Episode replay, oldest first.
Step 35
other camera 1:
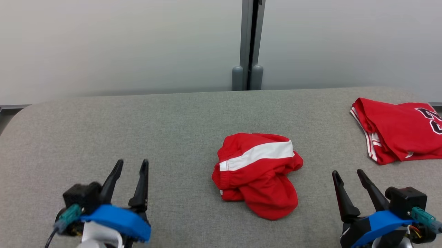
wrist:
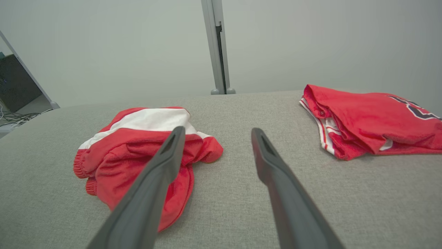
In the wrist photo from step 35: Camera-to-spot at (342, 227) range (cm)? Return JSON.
{"value_cm": 17.3}

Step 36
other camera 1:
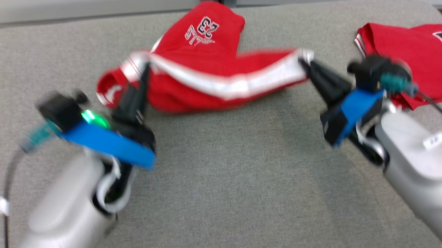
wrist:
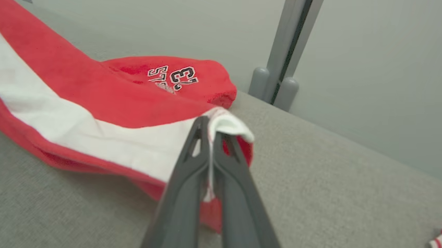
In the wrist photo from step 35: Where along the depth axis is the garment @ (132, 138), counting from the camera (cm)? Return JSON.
{"value_cm": 17.8}

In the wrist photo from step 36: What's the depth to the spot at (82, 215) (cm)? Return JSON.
{"value_cm": 18.4}

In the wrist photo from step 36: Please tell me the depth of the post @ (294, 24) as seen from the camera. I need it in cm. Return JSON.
{"value_cm": 50.5}

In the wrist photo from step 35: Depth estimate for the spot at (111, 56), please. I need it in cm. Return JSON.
{"value_cm": 73.6}

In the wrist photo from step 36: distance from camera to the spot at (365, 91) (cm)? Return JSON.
{"value_cm": 51.4}

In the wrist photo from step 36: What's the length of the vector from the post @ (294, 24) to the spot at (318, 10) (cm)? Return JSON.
{"value_cm": 5.3}

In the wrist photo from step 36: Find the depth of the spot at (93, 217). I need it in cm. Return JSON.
{"value_cm": 18.4}

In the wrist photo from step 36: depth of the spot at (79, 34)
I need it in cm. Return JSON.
{"value_cm": 38.4}

